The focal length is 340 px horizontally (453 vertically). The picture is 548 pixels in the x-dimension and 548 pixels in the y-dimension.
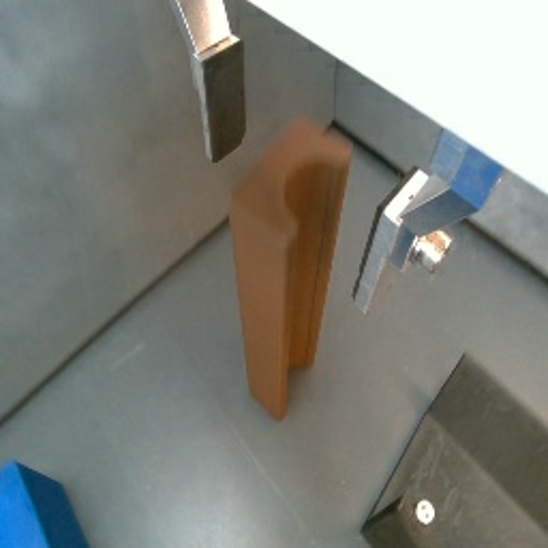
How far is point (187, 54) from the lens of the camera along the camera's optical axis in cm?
28.8

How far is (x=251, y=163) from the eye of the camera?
1.068 ft

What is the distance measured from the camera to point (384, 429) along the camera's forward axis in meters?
0.24

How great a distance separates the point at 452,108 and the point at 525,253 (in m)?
0.29

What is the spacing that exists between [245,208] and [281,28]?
27.1 centimetres

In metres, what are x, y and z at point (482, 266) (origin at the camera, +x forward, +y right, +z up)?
(0.297, 0.192, 0.007)

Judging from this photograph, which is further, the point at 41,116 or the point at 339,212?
the point at 41,116

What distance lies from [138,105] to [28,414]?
0.19 meters

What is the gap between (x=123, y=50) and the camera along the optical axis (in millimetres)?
262

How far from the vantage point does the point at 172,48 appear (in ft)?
0.92

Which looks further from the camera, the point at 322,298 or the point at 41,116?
the point at 41,116

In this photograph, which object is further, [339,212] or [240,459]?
[240,459]

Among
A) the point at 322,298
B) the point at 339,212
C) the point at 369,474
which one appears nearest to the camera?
the point at 339,212

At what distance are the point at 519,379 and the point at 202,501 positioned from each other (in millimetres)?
240

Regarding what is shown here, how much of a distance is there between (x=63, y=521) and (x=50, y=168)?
177mm

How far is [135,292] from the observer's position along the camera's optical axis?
0.28 metres

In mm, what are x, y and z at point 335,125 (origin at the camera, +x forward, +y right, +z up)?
(385, 78, 130)

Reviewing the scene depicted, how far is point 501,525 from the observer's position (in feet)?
0.67

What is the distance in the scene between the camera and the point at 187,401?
0.809 feet

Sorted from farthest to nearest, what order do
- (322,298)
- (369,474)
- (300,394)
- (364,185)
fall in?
(364,185) > (300,394) > (369,474) > (322,298)

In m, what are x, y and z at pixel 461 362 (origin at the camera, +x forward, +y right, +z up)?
(0.220, 0.128, -0.043)

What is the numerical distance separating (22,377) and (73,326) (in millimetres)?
42

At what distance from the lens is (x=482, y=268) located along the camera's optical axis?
0.30 metres
